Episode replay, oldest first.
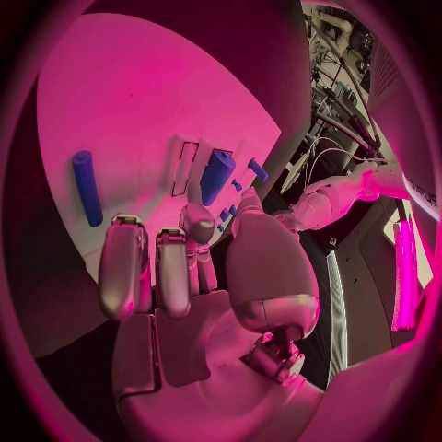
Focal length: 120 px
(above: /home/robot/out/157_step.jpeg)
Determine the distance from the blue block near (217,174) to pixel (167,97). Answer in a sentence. In the real scene, the blue block near (217,174) and pixel (167,97) are separated by 83 millimetres, point to point.
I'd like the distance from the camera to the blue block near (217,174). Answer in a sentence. The photo places the blue block near (217,174) at a depth of 137 millimetres.
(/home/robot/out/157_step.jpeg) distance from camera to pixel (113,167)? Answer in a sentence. Pixel (113,167) is at a depth of 75 millimetres.
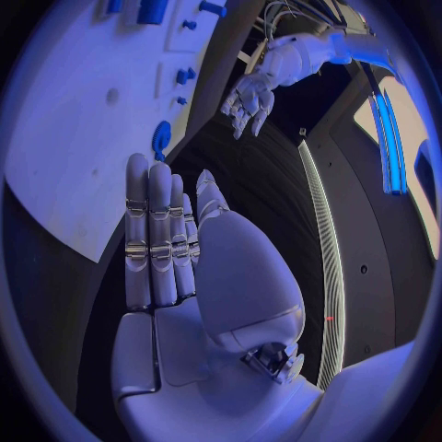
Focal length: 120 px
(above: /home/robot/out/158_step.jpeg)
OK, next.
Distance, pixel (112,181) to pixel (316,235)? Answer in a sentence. Going straight from pixel (112,181) to pixel (316,235) covers 2225 millimetres.
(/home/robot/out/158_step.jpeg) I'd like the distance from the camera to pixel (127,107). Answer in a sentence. The camera is separated from pixel (127,107) by 111 millimetres.
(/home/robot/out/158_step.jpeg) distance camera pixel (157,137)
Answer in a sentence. Pixel (157,137) has a depth from the camera of 219 millimetres.
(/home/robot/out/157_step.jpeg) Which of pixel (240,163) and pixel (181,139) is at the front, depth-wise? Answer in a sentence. Between pixel (240,163) and pixel (181,139), the one more in the foreground is pixel (181,139).
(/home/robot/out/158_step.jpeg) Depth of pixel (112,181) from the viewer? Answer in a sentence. From where the picture was taken, pixel (112,181) is about 153 millimetres away.
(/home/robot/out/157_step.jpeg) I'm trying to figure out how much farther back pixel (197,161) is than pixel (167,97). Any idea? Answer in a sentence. Pixel (197,161) is farther from the camera than pixel (167,97) by 53 millimetres.
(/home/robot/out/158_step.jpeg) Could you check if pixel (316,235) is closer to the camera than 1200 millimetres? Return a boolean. False
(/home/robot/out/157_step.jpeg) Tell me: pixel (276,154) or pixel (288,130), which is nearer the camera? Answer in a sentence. In the depth comparison of pixel (276,154) and pixel (288,130), the closer one is pixel (288,130).
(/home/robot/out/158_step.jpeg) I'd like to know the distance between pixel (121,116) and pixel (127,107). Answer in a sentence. Pixel (121,116) and pixel (127,107) sit about 13 millimetres from each other.
